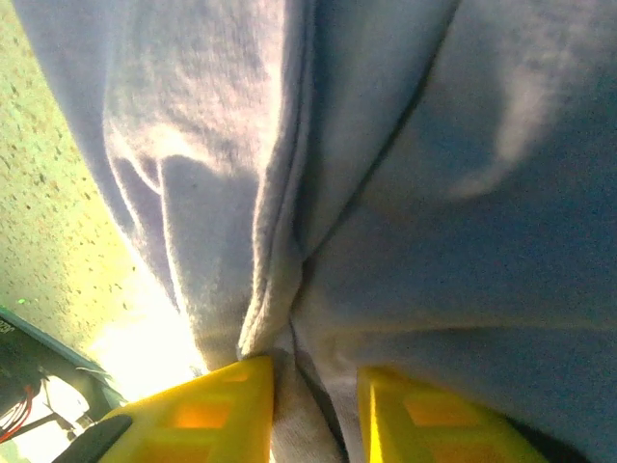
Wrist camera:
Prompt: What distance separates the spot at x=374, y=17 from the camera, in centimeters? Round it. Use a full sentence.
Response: The spot at x=374, y=17 has a depth from the camera of 5 cm.

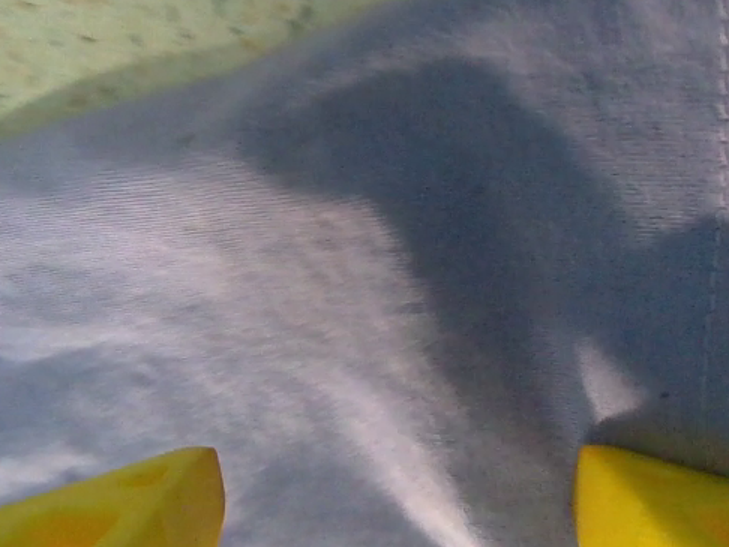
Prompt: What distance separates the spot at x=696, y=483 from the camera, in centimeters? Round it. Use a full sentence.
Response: The spot at x=696, y=483 has a depth from the camera of 7 cm.

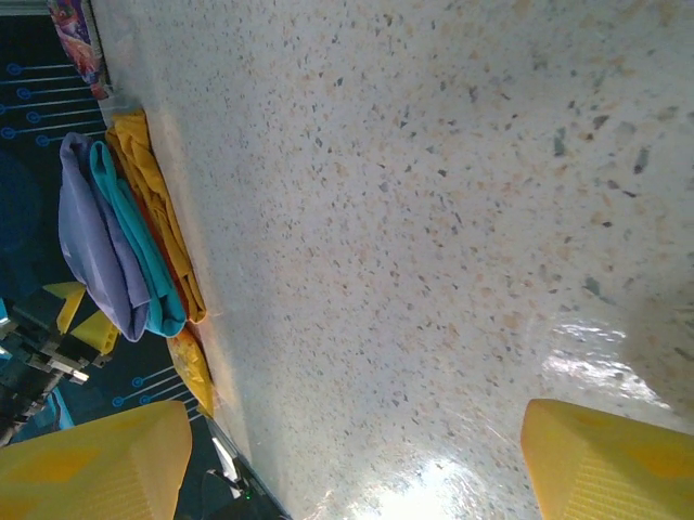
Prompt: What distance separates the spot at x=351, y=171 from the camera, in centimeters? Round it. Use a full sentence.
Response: The spot at x=351, y=171 has a depth from the camera of 15 cm.

